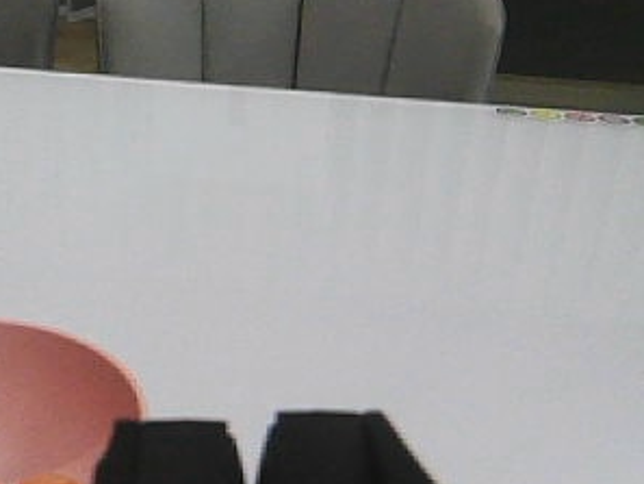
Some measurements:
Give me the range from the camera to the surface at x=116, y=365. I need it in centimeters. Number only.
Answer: 38.6
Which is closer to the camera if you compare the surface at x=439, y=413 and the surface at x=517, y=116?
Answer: surface at x=439, y=413
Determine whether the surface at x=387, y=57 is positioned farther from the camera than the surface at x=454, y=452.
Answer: Yep.
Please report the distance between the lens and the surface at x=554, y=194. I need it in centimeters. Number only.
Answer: 74.8
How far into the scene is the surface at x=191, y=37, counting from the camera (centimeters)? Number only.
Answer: 127.3
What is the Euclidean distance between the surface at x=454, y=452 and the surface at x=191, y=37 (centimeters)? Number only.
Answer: 90.0
